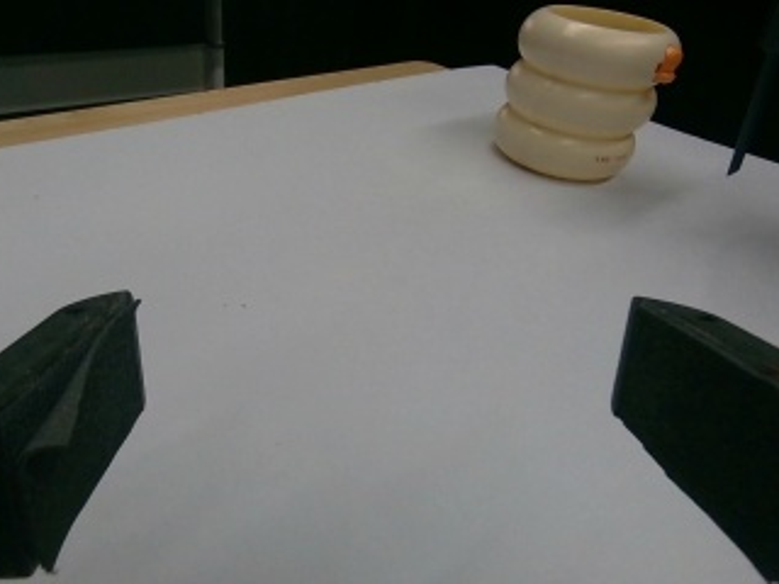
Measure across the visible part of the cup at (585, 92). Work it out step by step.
Actual span ≈ 9.7 cm
Edge pixels: (510, 71), (650, 112)
Apparent span = sqrt((650 - 510)^2 + (112 - 71)^2) = 146 px
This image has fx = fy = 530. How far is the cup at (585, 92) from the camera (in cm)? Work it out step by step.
Depth = focal length * actual span / apparent span = 530 * 9.7 / 146 = 35.2 cm
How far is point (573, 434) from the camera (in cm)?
20.2
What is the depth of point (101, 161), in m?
0.336
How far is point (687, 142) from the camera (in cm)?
47.7
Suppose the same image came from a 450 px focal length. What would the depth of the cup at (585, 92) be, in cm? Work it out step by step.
Depth = focal length * actual span / apparent span = 450 * 9.7 / 146 = 29.9 cm
